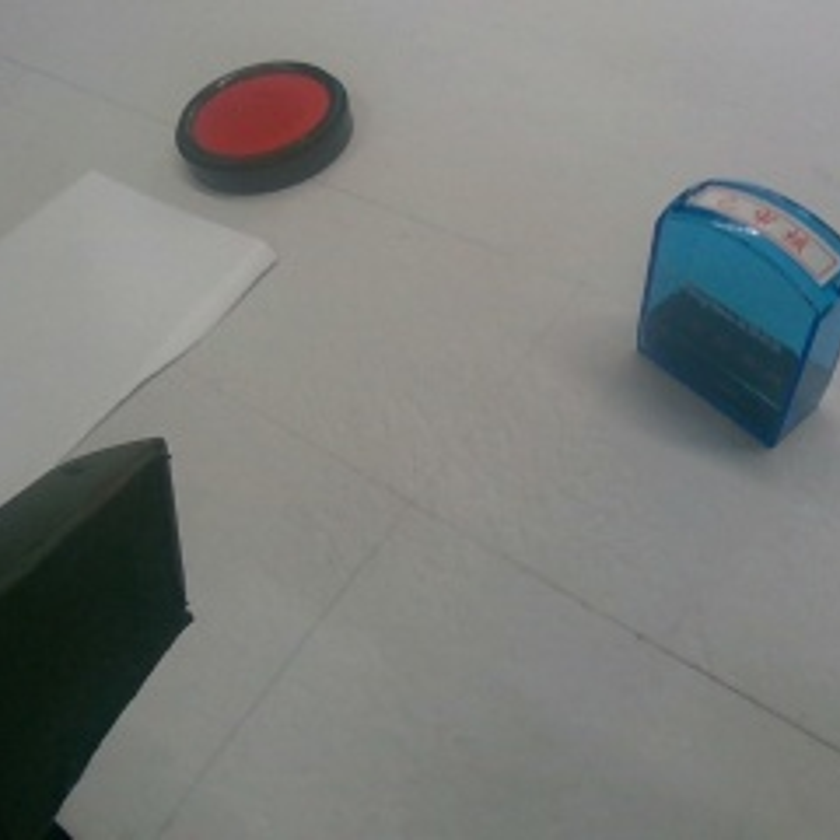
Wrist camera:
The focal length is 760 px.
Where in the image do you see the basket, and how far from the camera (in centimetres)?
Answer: This photo doesn't show any basket.
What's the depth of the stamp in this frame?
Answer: about 17.9 centimeters
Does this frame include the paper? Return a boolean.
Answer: true
